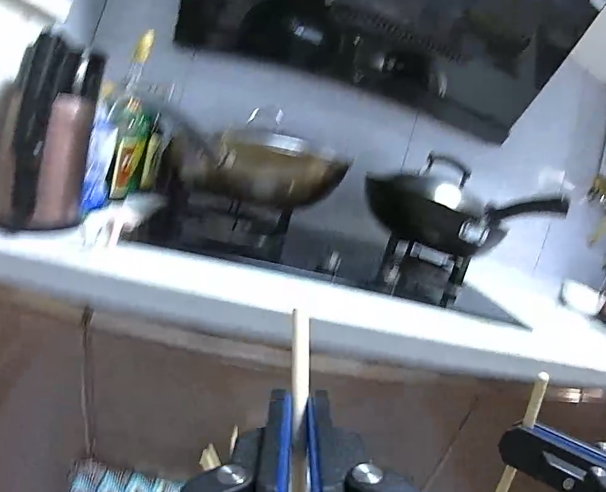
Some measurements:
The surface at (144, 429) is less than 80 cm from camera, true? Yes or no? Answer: Yes
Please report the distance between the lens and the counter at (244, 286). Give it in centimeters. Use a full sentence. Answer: The counter at (244, 286) lies at roughly 45.4 cm from the camera.
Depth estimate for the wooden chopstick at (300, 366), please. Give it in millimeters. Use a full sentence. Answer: The wooden chopstick at (300, 366) sits 118 mm from the camera.
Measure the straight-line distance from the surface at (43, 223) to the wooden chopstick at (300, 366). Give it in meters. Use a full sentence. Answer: A string stretched from the surface at (43, 223) to the wooden chopstick at (300, 366) would measure 0.444 m.
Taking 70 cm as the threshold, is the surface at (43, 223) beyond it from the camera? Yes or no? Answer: No
